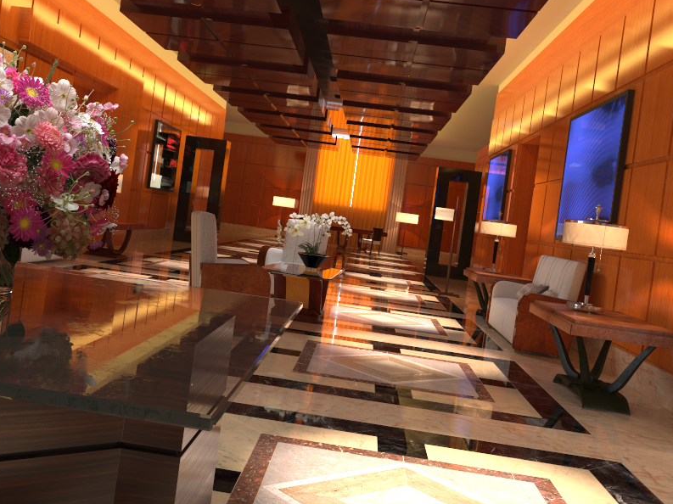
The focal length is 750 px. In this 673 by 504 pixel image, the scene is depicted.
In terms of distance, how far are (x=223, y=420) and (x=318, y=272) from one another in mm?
3808

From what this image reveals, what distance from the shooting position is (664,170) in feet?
20.0

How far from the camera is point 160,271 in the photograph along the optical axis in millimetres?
10201

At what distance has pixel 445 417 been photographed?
4.41 meters

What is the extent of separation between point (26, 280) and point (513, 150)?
11338 mm

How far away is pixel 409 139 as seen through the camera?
1944 cm

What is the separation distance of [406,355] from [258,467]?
334cm

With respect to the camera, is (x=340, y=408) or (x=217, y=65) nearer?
(x=340, y=408)

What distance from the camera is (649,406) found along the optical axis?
5.64 metres

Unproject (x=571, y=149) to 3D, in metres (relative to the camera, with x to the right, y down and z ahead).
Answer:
(2.71, -1.19, 8.79)

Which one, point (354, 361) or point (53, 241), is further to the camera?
point (354, 361)

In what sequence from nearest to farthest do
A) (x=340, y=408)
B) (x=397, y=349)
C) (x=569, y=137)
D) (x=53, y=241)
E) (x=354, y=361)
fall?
(x=53, y=241) → (x=340, y=408) → (x=354, y=361) → (x=397, y=349) → (x=569, y=137)

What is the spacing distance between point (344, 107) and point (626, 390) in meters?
10.1

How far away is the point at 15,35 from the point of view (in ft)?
29.8

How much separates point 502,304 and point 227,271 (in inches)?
142

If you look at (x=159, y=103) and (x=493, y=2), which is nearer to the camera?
(x=493, y=2)

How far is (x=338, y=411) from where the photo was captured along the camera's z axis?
13.8ft

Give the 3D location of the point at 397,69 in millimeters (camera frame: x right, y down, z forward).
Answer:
(878, -2630, 10757)

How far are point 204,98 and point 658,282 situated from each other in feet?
50.5

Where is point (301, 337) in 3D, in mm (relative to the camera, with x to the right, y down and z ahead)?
(-301, 730, 6487)

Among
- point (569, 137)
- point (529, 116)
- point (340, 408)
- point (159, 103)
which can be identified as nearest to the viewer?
point (340, 408)

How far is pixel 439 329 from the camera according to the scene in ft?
27.0

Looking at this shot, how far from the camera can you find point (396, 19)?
26.6 ft
